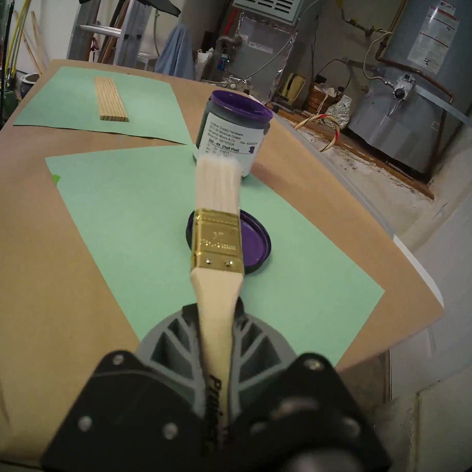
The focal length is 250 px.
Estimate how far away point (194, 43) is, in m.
1.536
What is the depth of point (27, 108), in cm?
27.6
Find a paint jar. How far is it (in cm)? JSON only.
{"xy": [234, 127], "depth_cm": 24.0}
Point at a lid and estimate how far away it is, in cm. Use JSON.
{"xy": [257, 245], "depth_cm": 21.2}
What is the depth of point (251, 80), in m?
1.482
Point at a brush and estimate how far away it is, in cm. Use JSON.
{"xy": [218, 268], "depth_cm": 12.6}
